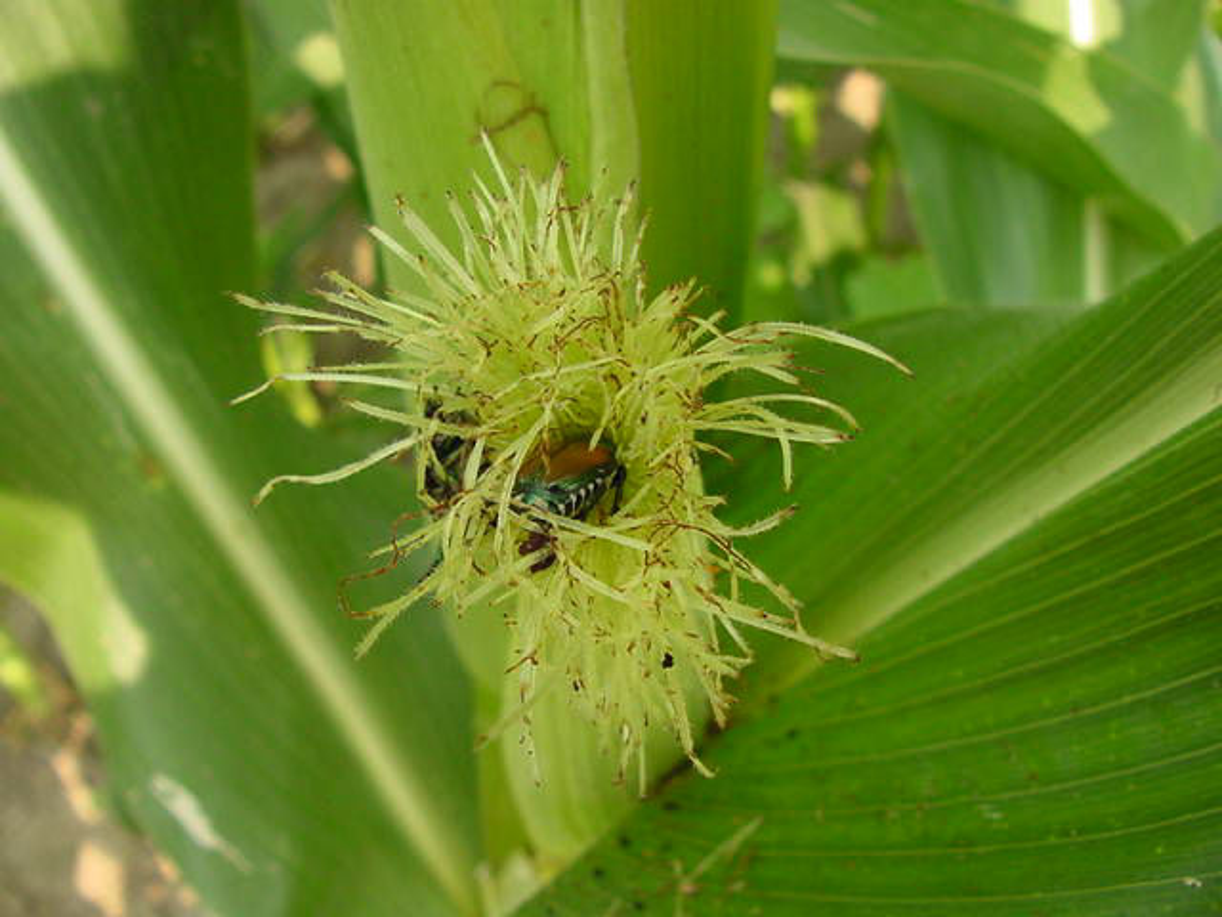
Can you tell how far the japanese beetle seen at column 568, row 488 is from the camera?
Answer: About 127 mm
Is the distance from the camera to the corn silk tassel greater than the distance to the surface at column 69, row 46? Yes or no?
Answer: No
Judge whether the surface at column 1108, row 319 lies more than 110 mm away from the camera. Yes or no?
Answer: Yes
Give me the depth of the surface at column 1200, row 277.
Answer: About 136 mm
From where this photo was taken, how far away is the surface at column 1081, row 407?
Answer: About 149 mm
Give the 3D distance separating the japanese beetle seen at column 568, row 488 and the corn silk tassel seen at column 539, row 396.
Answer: About 8 mm
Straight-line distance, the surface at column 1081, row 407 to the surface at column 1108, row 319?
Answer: About 10 mm
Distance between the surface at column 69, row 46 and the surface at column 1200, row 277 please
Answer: About 137 mm
